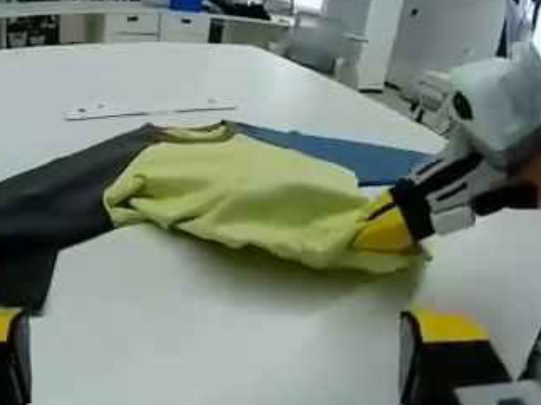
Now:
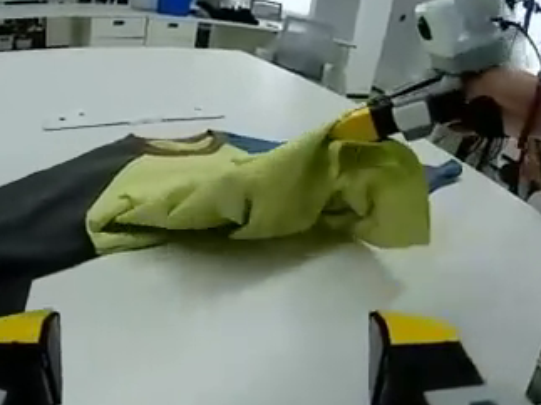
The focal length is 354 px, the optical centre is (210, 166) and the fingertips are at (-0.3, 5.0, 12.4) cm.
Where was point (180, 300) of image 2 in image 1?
[197, 280]
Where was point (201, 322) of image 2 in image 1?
[220, 305]
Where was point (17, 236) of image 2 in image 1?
[42, 214]
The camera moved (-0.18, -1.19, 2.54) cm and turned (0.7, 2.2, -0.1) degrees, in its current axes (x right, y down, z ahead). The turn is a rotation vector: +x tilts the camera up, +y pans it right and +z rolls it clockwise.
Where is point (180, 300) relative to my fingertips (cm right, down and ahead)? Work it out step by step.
Same point in image 1: (197, 280)
Lens distortion: too large to triangulate
Depth by eye ≈ 24.1 cm
Right of the camera ≈ -2.2 cm
Down from the camera ≈ 9.6 cm
From the fingertips = (right, down, depth) − fingertips = (-2.2, 9.6, 24.1) − (-0.3, 5.0, 12.4) = (-1.9, 4.6, 11.7) cm
Between the fingers? no
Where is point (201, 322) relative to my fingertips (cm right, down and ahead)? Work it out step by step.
Same point in image 1: (220, 305)
Lens distortion: too large to triangulate
Depth by eye ≈ 22.5 cm
Right of the camera ≈ -0.6 cm
Down from the camera ≈ 10.6 cm
From the fingertips = (right, down, depth) − fingertips = (-0.6, 10.6, 22.5) − (-0.3, 5.0, 12.4) = (-0.3, 5.6, 10.1) cm
Between the fingers? no
